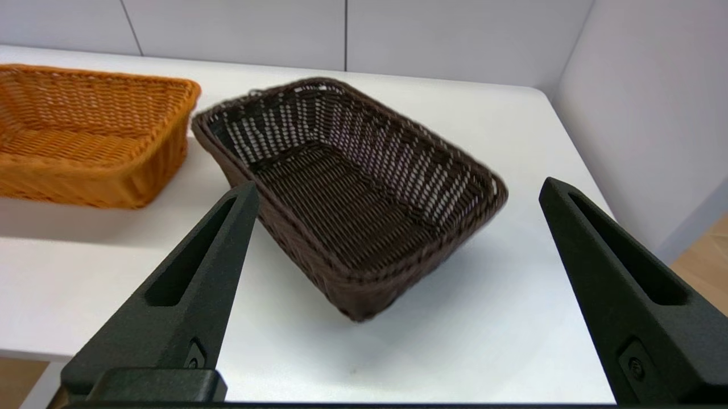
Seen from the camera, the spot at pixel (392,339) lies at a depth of 299 millimetres.
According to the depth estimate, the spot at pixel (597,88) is 561 millimetres from the camera.
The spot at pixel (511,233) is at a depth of 394 millimetres.
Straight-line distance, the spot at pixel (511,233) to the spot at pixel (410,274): 196 millimetres.
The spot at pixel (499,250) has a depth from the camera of 375 millimetres.
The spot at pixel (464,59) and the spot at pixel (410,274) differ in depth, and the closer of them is the spot at pixel (410,274).
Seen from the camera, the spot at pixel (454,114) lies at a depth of 583 millimetres.
